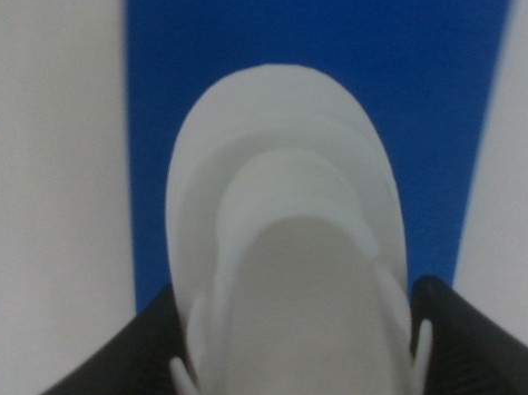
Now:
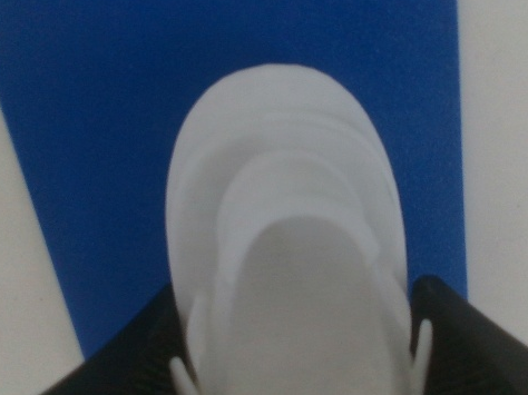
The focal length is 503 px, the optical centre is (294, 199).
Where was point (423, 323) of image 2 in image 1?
on the gripper
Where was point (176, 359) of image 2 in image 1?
on the gripper
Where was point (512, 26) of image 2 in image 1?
out of view
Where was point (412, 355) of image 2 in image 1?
on the gripper
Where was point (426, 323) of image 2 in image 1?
on the gripper
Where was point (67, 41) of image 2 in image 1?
out of view
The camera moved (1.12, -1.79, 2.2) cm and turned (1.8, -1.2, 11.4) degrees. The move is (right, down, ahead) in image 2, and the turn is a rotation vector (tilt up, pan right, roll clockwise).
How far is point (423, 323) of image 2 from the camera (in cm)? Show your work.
Same point in image 1: it moves with the camera, so can't triangulate
Estimated depth ≈ 10.9 cm
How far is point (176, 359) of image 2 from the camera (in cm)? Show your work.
Same point in image 1: it moves with the camera, so can't triangulate
Estimated depth ≈ 10.7 cm
